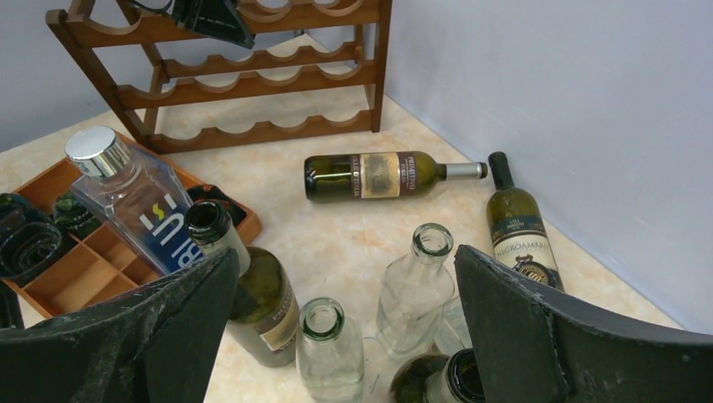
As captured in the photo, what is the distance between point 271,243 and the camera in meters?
0.56

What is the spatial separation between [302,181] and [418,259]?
1.278ft

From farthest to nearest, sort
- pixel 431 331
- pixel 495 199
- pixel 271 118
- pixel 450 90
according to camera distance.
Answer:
pixel 271 118 > pixel 450 90 > pixel 495 199 > pixel 431 331

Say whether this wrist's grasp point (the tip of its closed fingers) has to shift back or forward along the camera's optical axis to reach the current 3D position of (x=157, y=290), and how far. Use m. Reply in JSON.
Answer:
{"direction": "back", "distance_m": 0.055}

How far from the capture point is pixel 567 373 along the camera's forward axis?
0.238 ft

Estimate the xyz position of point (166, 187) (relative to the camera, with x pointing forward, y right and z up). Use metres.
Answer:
(0.300, -0.157, 0.014)

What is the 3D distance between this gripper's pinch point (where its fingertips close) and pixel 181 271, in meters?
0.06

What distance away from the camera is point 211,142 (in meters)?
0.66

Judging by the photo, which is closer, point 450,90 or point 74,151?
point 74,151

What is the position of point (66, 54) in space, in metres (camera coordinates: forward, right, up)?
(0.677, -0.548, 0.281)

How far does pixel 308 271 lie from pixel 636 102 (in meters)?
0.47

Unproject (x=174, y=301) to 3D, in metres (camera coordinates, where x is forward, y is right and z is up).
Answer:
(0.095, -0.048, -0.026)

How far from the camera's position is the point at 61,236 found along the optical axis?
492 millimetres

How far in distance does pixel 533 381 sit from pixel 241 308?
26.3cm

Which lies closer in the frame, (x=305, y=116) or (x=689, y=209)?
(x=689, y=209)

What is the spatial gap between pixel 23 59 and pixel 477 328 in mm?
877

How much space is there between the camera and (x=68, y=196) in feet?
1.72

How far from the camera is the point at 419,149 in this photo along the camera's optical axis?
0.68 meters

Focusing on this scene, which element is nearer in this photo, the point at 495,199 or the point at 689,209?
the point at 689,209

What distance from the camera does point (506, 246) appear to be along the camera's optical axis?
490mm

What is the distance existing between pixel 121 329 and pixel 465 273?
10.9 centimetres

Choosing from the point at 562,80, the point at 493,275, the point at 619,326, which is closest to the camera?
the point at 619,326

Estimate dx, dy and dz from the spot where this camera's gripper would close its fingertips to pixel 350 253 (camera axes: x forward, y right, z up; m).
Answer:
(0.401, -0.006, -0.055)

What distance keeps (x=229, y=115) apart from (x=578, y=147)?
2.033ft

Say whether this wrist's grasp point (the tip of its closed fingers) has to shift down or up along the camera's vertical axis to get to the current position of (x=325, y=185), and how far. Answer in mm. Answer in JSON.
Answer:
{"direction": "up", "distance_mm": 48}

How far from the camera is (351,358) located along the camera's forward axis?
271mm

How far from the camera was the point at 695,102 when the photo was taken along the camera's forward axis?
1.225 feet
